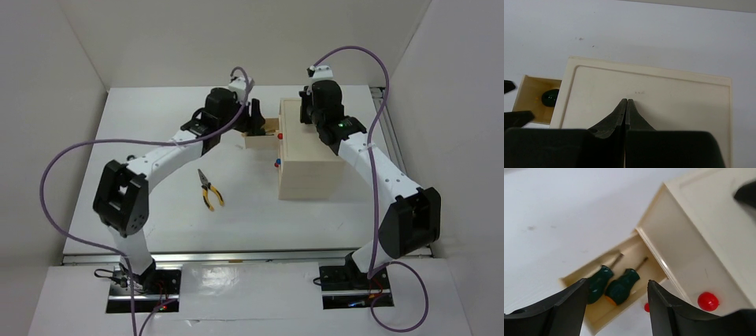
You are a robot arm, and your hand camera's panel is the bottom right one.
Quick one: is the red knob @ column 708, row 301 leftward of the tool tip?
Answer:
no
